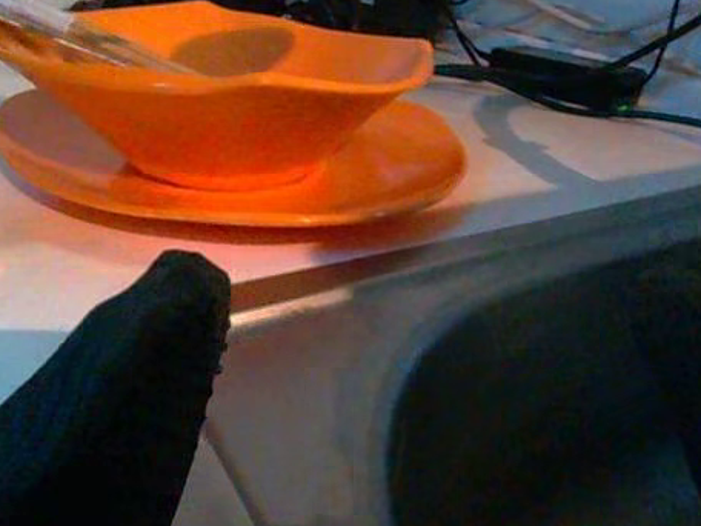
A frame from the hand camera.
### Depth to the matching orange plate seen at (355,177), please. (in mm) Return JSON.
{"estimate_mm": 297}

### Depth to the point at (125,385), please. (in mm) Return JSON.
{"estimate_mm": 70}

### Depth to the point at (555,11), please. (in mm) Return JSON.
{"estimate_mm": 557}

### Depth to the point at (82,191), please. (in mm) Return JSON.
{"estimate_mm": 239}

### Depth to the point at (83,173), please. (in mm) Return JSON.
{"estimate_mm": 259}

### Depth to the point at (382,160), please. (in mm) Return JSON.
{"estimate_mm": 316}

